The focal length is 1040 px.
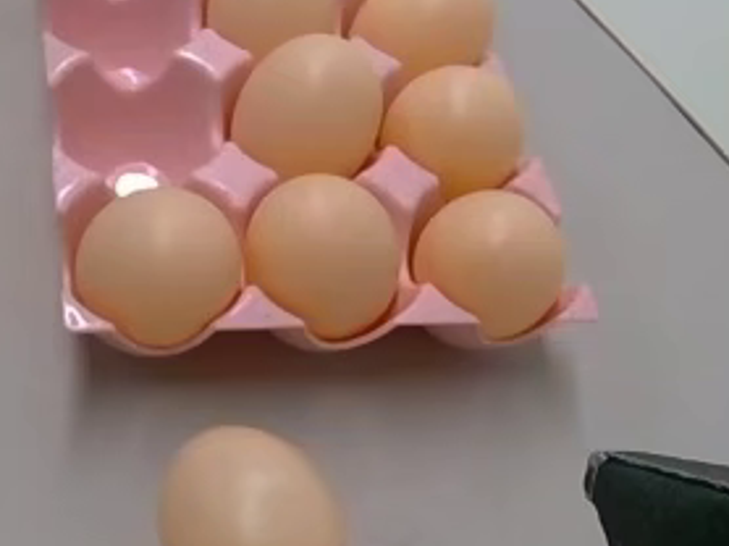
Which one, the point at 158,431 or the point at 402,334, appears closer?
the point at 158,431

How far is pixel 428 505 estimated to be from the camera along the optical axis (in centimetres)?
25.5

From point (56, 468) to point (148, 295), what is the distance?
47mm

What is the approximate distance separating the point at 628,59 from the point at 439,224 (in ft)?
0.569

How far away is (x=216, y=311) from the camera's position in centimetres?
24.3

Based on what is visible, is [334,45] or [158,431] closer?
[158,431]

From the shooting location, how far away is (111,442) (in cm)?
24.4

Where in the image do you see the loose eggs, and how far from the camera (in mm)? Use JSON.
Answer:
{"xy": [253, 534], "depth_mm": 203}

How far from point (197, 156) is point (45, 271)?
5.3cm

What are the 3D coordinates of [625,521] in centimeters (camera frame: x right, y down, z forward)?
(2.4, 2.3, 9.8)

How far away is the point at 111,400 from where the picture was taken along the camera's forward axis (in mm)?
253

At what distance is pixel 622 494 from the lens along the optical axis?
3.84 inches

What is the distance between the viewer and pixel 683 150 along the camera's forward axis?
1.260 feet

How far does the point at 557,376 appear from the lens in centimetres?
29.6

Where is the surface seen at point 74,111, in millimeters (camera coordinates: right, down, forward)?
(-80, -45, 287)

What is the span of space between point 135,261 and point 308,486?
0.218 feet

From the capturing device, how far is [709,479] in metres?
0.086
